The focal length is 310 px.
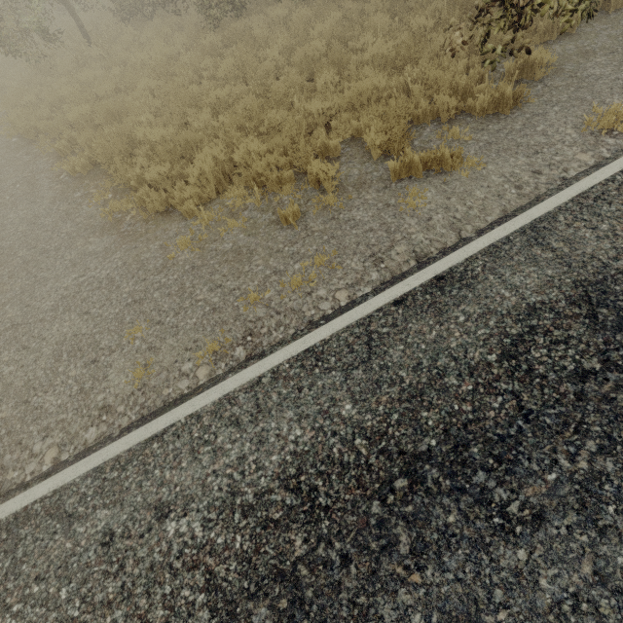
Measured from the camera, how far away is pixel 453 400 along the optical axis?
2871mm

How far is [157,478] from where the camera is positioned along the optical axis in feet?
10.2

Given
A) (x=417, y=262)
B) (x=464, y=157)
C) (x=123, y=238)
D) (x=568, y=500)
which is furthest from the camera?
(x=123, y=238)

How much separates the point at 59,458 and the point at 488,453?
453cm

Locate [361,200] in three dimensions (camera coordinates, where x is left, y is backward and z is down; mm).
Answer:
(-790, -4910, -1757)

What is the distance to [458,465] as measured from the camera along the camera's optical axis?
8.46 feet

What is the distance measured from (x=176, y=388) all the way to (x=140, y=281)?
85.7 inches

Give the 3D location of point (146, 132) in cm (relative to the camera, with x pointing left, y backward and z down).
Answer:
(373, -704, -404)

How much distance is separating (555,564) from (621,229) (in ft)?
11.3

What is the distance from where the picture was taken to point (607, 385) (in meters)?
2.65

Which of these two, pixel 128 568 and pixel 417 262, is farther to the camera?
pixel 417 262

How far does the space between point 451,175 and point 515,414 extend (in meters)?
3.64

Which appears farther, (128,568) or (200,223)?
(200,223)

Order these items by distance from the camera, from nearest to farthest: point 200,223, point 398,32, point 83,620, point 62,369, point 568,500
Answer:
point 568,500, point 83,620, point 62,369, point 200,223, point 398,32

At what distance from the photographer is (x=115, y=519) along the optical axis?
2.98 meters

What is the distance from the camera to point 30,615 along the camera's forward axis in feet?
8.82

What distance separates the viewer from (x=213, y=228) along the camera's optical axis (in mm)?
5328

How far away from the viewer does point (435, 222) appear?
4344 mm

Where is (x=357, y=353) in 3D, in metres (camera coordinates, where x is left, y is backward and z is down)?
(-0.50, -3.36, 0.46)

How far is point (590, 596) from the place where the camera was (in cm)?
203

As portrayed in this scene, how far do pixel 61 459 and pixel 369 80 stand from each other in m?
7.83

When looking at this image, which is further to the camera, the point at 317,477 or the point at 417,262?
the point at 417,262

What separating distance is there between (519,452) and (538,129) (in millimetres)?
5012
